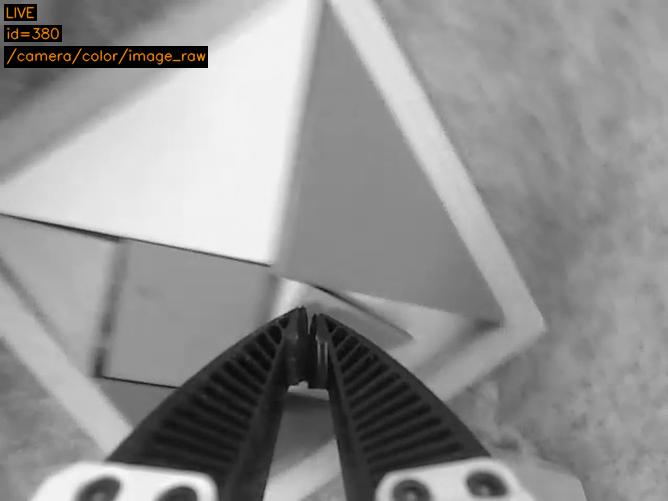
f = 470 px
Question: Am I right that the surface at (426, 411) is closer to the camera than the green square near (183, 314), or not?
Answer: Yes.

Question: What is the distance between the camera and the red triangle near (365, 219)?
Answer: Around 126 millimetres.

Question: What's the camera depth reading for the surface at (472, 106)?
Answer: Around 136 millimetres.

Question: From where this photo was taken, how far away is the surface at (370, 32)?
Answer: The surface at (370, 32) sits about 119 millimetres away.

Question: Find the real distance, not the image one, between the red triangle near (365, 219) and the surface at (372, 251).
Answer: Somewhere around 9 millimetres.

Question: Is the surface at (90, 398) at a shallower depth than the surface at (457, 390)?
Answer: Yes.

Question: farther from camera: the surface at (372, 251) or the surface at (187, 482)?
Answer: The surface at (372, 251) is farther.

